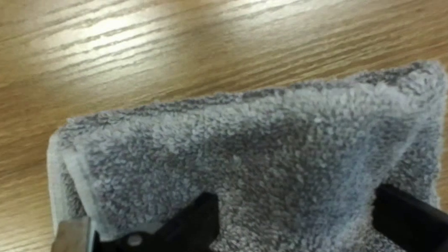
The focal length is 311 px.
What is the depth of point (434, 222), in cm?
11.4
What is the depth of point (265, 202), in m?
0.165
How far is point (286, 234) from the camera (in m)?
0.170
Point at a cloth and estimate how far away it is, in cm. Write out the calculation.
Location: (260, 148)
Endpoints: (47, 155), (441, 164)
Span in pixels = sqrt((441 - 47)^2 + (164 - 155)^2) = 394 px
Real span: about 20.2 cm
Depth = focal length * real span / span in pixels = 311 * 20.2 / 394 = 15.9 cm
